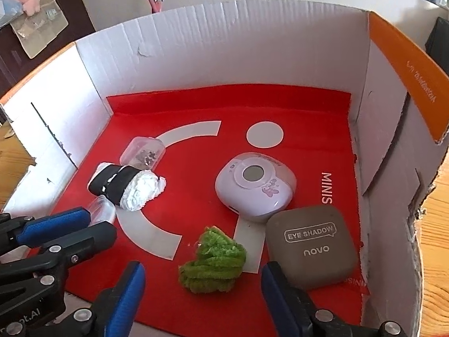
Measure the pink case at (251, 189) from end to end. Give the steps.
Real span ≈ 4.4 cm
Edge pixels: (235, 212), (275, 159)
Span in pixels = √((275 − 235)² + (212 − 159)²) = 66 px
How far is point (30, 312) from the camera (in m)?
0.074
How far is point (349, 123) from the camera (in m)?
0.183
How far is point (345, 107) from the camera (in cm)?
17.9
